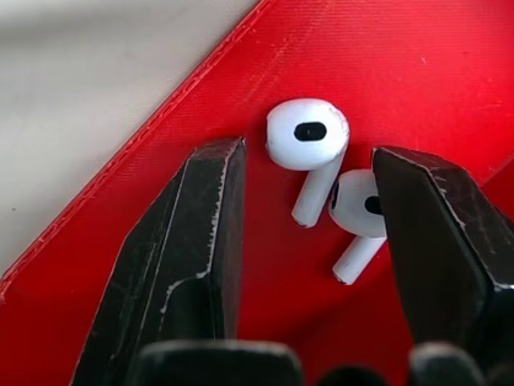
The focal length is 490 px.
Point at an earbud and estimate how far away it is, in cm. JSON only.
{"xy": [305, 128], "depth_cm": 9.1}
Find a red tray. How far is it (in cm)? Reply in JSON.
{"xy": [483, 10], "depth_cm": 10.1}
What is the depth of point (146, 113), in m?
0.10
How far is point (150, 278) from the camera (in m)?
0.06
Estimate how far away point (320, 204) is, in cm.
10.4
